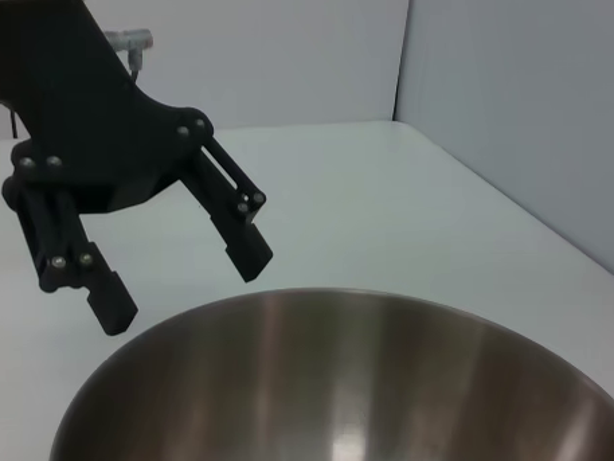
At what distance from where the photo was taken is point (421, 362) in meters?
0.39

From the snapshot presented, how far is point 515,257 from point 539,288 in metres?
0.05

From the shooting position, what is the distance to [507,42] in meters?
0.68

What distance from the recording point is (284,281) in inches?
22.37

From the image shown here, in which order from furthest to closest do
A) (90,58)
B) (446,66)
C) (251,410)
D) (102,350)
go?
1. (446,66)
2. (102,350)
3. (251,410)
4. (90,58)

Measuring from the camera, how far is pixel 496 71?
0.70 meters

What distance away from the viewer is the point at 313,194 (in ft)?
2.33

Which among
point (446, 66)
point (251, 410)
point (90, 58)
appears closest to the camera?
point (90, 58)

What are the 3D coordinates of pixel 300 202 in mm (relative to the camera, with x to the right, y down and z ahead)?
(-6, -24, 690)

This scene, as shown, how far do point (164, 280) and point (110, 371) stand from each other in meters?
0.23

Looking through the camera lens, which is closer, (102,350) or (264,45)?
(102,350)

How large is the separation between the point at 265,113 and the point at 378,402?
0.49 metres

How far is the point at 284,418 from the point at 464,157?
0.43 m

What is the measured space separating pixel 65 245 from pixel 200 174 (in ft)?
0.23

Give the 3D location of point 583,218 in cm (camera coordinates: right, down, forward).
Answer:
(20.8, -0.9, 62.0)

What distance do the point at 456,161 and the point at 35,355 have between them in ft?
1.51

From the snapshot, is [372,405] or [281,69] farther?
[281,69]

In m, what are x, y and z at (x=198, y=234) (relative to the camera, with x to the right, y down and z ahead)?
(-0.084, 0.003, 0.624)

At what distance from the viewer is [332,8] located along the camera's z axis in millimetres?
800

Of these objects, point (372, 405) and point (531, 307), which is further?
point (531, 307)

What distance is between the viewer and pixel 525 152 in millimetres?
675

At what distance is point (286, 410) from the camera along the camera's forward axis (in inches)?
15.40

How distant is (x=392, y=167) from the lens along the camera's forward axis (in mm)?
778
